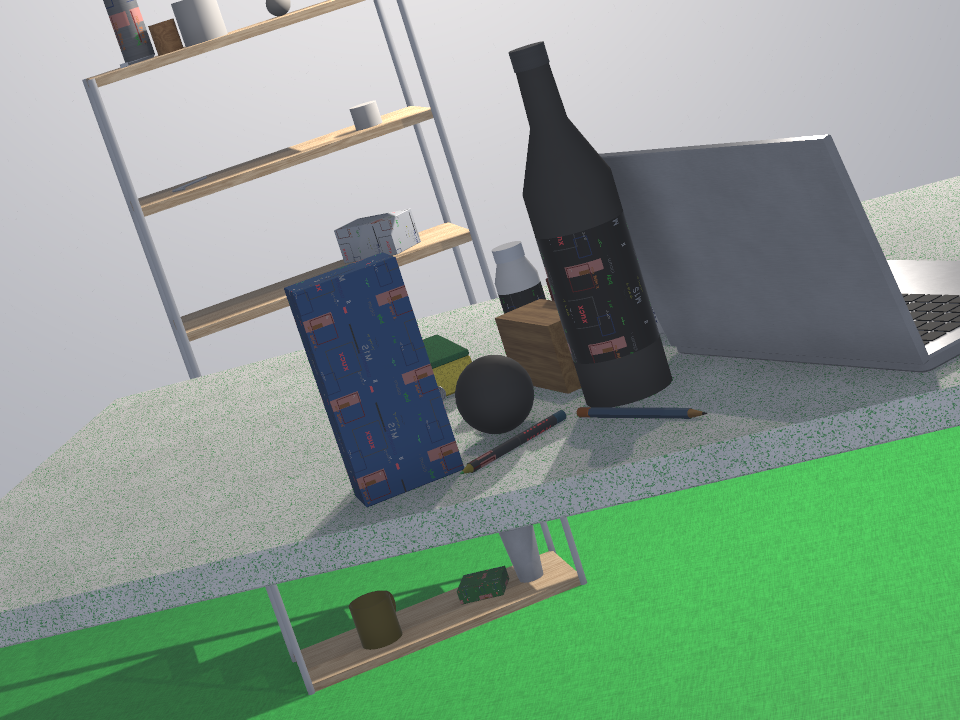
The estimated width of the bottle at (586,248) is 7 centimetres.
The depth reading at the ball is 147 centimetres.
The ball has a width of 6 centimetres.
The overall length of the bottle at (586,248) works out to 30 centimetres.
